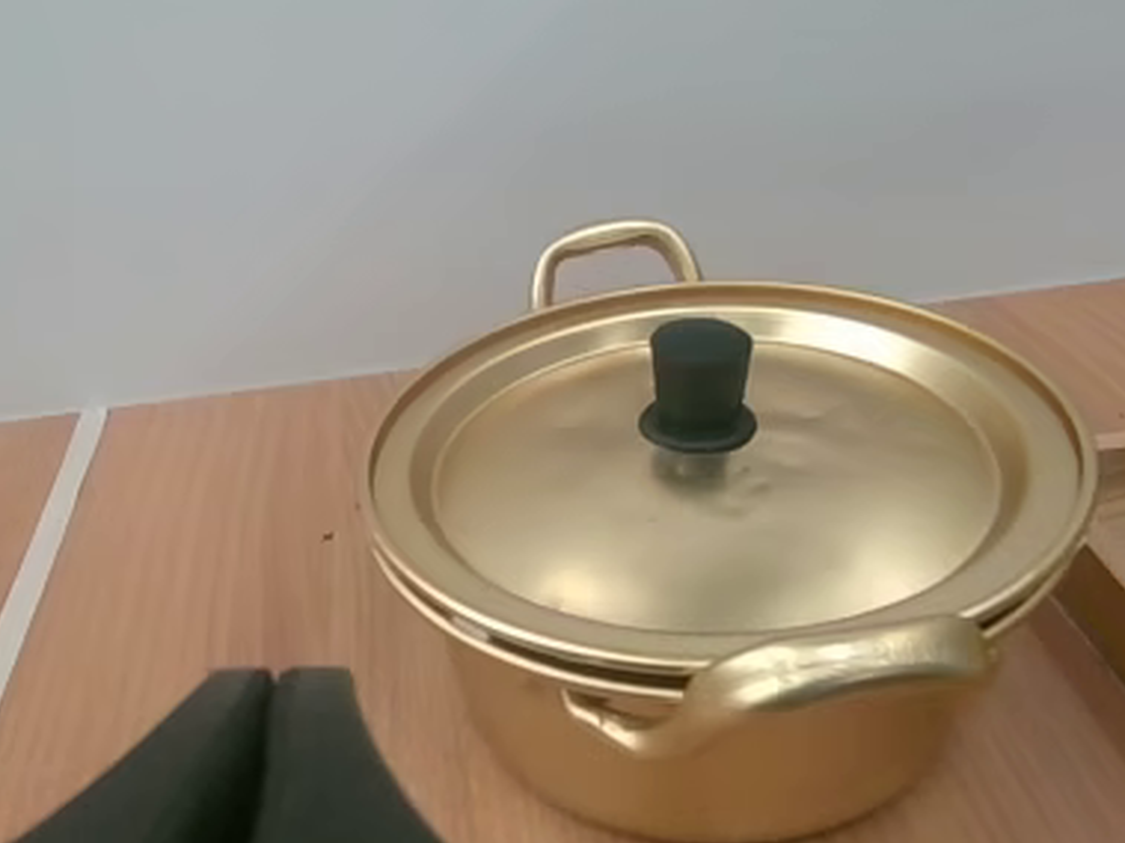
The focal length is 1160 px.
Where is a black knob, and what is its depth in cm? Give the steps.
Position in the image: (702, 390)
Opposite edges: (696, 319), (696, 452)
Size in pixels = 452 - 319 = 133 px
Real size ≈ 3.3 cm
Depth = focal length × real size / size in pixels = 1160 × 3.3 / 133 = 28.8 cm
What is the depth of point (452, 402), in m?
0.32
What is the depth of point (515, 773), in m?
0.29
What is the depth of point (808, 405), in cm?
29.8
